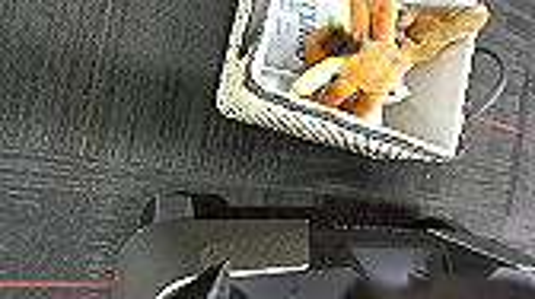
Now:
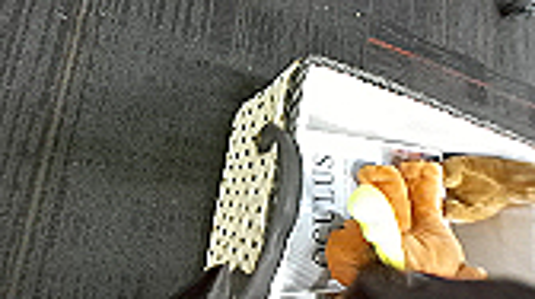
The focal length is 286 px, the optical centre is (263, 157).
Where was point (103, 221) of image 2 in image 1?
[152, 27]
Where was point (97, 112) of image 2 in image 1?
out of view
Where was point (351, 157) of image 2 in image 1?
out of view
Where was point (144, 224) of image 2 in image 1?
[180, 36]
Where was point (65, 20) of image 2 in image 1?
out of view
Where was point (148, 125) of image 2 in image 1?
out of view
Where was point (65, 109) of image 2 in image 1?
out of view
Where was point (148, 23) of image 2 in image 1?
out of view
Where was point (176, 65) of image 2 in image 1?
out of view
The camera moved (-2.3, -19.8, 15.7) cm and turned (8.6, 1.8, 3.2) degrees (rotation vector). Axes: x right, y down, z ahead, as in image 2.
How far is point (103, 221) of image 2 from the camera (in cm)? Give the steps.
In image 1: (152, 27)
Lens distortion: small
Corrected for the turn = (152, 27) rotated by (-8.6, -1.8, -3.2) degrees = (142, 81)
Parallax in y = 81 - 221 = -140 px
Pixels from centre = 81 - 157 = -76 px
Depth = (focal length × move down - pixels from centre × move ahead) / parallax = (286 × (-19.8) - (-76) × 15.7) / (-140) = (-5662.8 - (-1193.2)) / (-140) = -4469.6 / (-140) = 31.9 cm
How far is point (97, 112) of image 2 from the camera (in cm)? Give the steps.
In image 1: out of view, so can't triangulate
Depth ≈ 32.6 cm
